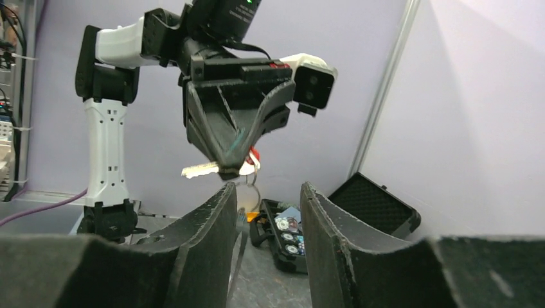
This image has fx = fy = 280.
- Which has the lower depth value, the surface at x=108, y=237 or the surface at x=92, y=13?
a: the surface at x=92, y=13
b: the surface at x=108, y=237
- b: the surface at x=108, y=237
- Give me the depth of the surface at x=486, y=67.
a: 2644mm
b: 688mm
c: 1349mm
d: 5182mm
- b: 688mm
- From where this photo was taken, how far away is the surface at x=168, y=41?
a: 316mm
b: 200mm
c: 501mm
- a: 316mm
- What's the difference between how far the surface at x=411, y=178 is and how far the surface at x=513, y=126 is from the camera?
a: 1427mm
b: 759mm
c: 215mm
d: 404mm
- c: 215mm
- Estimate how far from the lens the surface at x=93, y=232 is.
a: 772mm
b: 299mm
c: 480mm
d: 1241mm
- c: 480mm
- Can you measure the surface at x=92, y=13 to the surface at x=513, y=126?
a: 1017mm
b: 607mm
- a: 1017mm
